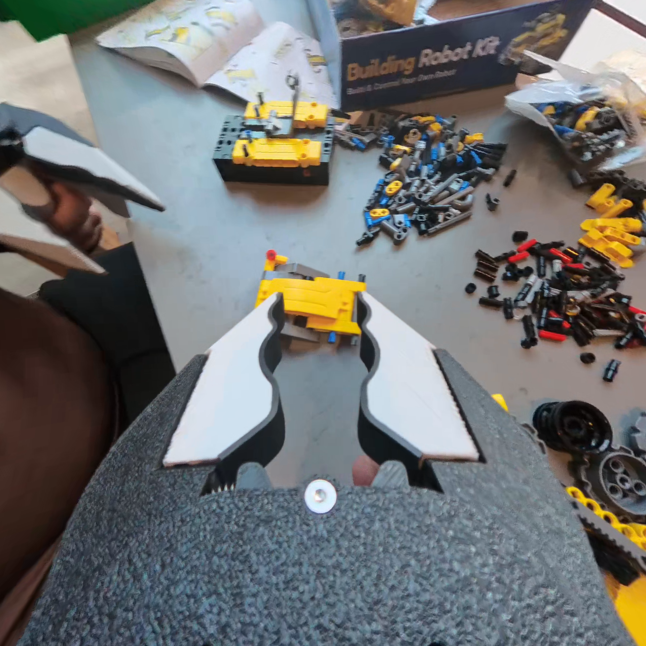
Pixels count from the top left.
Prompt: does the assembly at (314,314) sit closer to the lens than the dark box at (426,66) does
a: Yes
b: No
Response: a

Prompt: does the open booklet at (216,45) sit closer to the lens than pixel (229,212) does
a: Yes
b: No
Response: b

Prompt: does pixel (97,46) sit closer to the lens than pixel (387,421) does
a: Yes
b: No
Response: b

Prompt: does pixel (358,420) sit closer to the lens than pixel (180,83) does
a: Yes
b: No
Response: a

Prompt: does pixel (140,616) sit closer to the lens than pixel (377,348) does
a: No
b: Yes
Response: b

